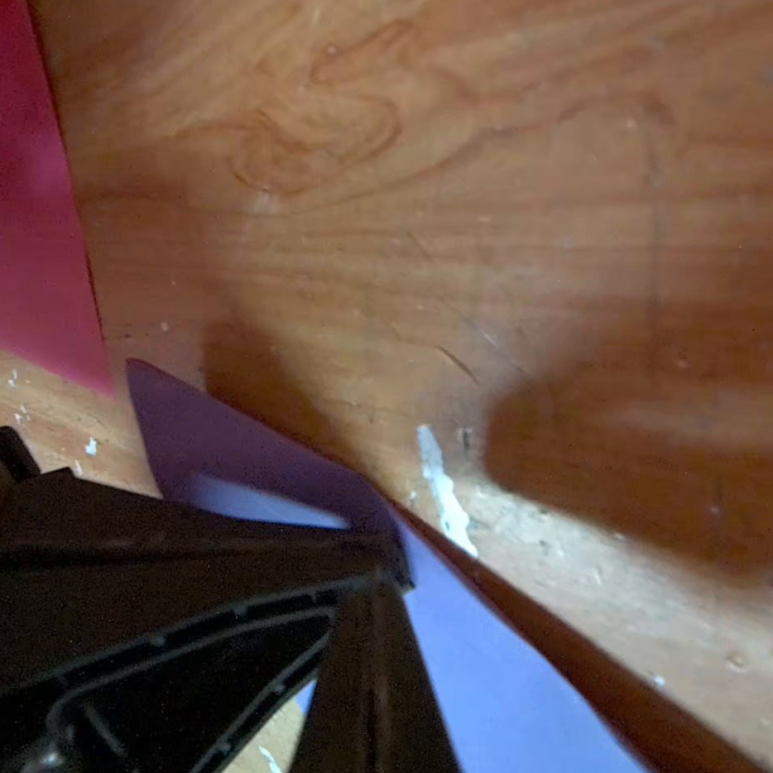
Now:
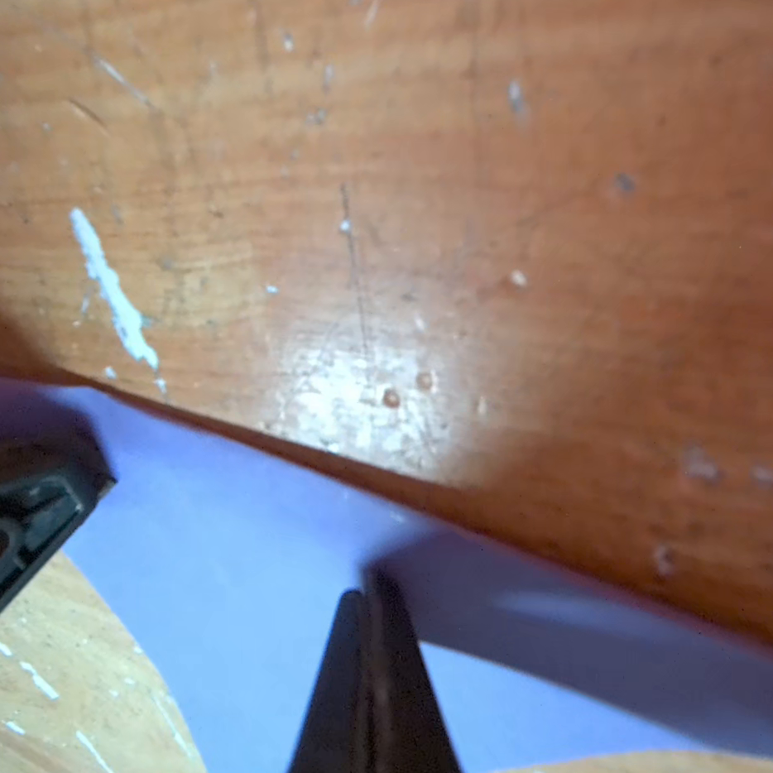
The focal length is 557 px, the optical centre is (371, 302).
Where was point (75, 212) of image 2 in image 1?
[422, 427]
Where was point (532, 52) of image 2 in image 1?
out of view
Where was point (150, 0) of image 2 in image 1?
[542, 301]
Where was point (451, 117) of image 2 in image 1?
out of view
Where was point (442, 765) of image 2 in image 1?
on the gripper
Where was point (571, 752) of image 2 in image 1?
out of view
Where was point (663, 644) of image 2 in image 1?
out of view
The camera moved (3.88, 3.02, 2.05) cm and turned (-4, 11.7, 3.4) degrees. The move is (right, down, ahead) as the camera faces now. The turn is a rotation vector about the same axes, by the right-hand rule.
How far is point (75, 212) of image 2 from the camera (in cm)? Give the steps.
Match in image 1: (422, 427)
Lens distortion: small, but non-square pixels can throw off triangulation
Depth by eye ≈ 9.5 cm
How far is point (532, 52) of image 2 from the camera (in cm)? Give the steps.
Match in image 1: out of view, so can't triangulate
Depth by eye ≈ 5.9 cm
